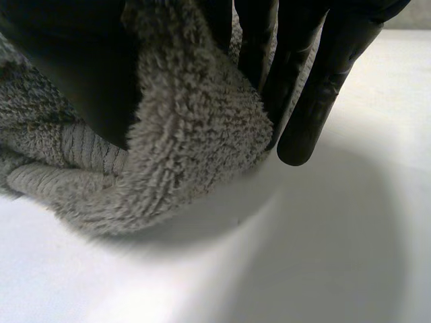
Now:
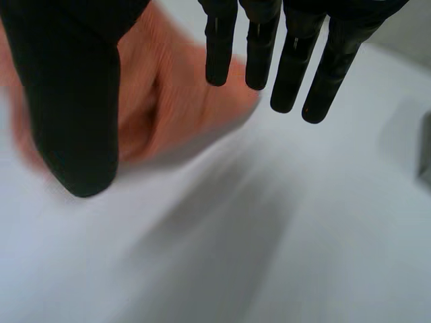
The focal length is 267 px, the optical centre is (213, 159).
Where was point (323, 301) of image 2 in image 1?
out of view
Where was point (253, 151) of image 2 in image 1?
out of view
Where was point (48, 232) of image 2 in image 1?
out of view
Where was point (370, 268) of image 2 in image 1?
out of view
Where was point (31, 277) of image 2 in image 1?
out of view
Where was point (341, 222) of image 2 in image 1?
out of view
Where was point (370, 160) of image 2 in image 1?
out of view
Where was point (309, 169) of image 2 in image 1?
out of view
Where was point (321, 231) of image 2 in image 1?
out of view
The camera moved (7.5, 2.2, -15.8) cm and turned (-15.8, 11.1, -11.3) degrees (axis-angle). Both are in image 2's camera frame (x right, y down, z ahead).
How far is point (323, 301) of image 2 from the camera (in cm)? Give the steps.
Match in image 1: out of view, so can't triangulate
Estimated depth ≈ 19.5 cm
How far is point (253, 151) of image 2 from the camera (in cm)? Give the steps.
Match in image 1: out of view, so can't triangulate
Estimated depth ≈ 28.6 cm
